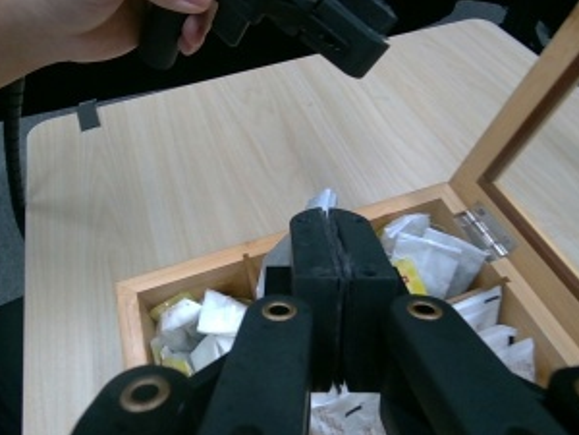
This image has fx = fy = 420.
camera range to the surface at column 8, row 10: 211 millimetres
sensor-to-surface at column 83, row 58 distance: 241 millimetres
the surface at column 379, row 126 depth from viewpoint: 441 millimetres
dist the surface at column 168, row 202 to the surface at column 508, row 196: 277 millimetres
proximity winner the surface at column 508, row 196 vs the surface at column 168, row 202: the surface at column 508, row 196
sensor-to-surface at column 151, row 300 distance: 256 millimetres
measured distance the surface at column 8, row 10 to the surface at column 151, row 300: 173 millimetres
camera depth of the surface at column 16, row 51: 230 millimetres
